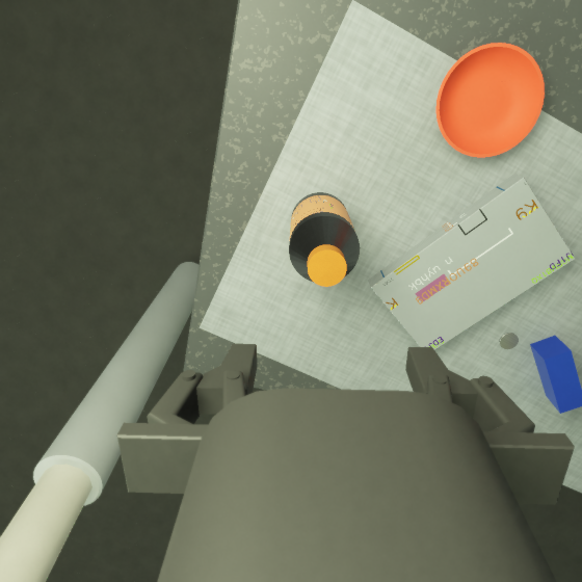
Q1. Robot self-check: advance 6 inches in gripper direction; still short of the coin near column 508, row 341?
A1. yes

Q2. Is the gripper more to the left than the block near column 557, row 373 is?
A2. yes

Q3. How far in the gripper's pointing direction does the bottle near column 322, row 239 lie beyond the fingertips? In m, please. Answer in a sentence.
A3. Looking down the gripper's axis, the fingertips are behind the bottle near column 322, row 239 by 0.197 meters.

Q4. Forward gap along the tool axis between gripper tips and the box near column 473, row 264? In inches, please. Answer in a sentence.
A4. For the fingertips to be even with the box near column 473, row 264, the arm must advance 11.7 inches.

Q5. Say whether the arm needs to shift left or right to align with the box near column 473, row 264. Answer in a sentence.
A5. The lateral correction needed for the box near column 473, row 264 is to the right.

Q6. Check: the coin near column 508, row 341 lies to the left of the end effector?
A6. no

